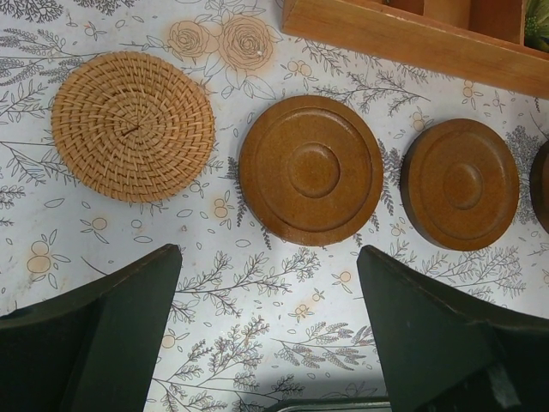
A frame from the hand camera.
Is the spot at (371, 251) nearer the camera than the spot at (100, 231) is? Write 1 for yes and 0 for no. Answer: 1
Can you tell how far the spot at (262, 83) is from the camera? In m, please. Reply in plain English. Answer: It's 0.243m away.
I want the one farther from the camera, the tan woven coaster at (133, 126) or the spot at (366, 287). Reply in plain English. Answer: The tan woven coaster at (133, 126) sits farther back.
How far do you reckon the tan woven coaster at (133, 126) is from the spot at (100, 231)? In m, please. Reply in plain English. Answer: Approximately 0.071m.
The spot at (144, 118) or the spot at (393, 133), which one's closer? Reply in plain English. Answer: The spot at (144, 118) sits closer.
How far into the scene is the spot at (179, 133), counting from the camera? In m, please. Reply in plain English. Answer: Maybe 0.222m.
How much is the distance from the spot at (262, 83) to the spot at (371, 251)? In m, please. Reply in plain English. Answer: It's about 0.162m.
I need the actual distance from the spot at (179, 133) to the spot at (366, 287), not the on-screen one. In m, please. Reply in plain English. Answer: Approximately 0.156m.
